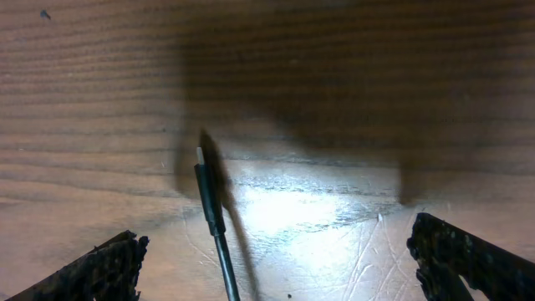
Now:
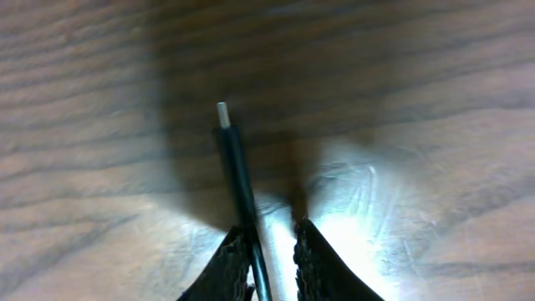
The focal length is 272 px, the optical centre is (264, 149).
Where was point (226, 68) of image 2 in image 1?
[354, 104]
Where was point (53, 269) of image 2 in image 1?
[151, 233]
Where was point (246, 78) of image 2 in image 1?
[367, 114]
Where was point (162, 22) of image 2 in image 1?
[316, 61]
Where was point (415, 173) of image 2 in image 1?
[484, 218]
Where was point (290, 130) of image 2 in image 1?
[389, 161]
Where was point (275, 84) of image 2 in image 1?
[388, 123]
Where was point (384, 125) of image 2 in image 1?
[468, 174]
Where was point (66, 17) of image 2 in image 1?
[245, 43]
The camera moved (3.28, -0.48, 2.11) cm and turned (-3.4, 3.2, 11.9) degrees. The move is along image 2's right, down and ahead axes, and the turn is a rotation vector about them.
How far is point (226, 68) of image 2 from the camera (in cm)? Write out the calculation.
Same point in image 1: (354, 104)
Lens distortion: small
With the camera's turn undone = (354, 104) rotated by (3.4, -3.2, -11.9) degrees = (326, 72)
Disparity in x = 326 - 226 = 100 px
Pixels from centre = 326 - 264 = 62 px
Depth = (focal length * move right - pixels from centre * move ahead) / disparity = (272 * 3.28 - 62 * 2.11) / 100 = (892.16 - 130.82) / 100 = 761.34 / 100 = 7.6 cm
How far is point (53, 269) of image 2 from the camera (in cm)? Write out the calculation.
Same point in image 1: (151, 233)
Lens distortion: small
With the camera's turn undone = (151, 233) rotated by (3.4, -3.2, -11.9) degrees = (154, 240)
Disparity in x = 154 - 53 = 101 px
Pixels from centre = 154 - 264 = -110 px
Depth = (focal length * move right - pixels from centre * move ahead) / disparity = (272 * 3.28 - (-110) * 2.11) / 101 = (892.16 - (-232.1)) / 101 = 1124.26 / 101 = 11.1 cm
